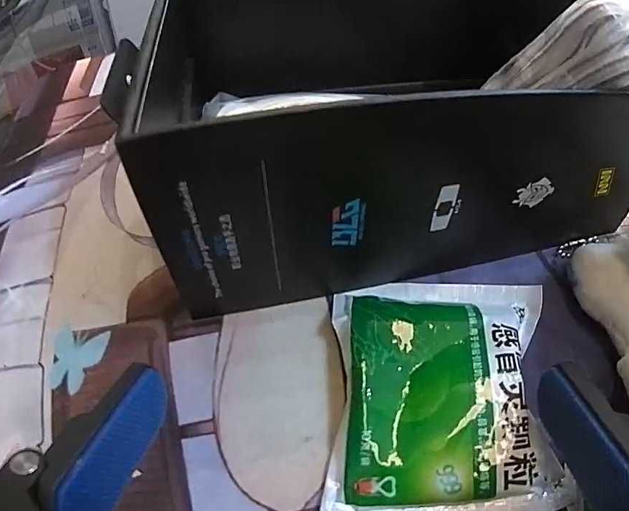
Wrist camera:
### Between the point at (61, 315) and the glossy green sachet seen at (428, 406), how far is it?
128 millimeters

### How far is the point at (177, 377) from me, looking through this camera?
131 millimeters

### Which has the larger depth value, the point at (61, 315) or the point at (284, 244)?
The point at (61, 315)

### Need depth of the glossy green sachet seen at (428, 406) from the camera.
112 millimeters

### please estimate depth for the point at (403, 341)
126 millimeters

### Could you work out the distance between the point at (480, 382) and the point at (180, 18)?
175 millimeters

### depth of the point at (180, 18)
161 millimeters

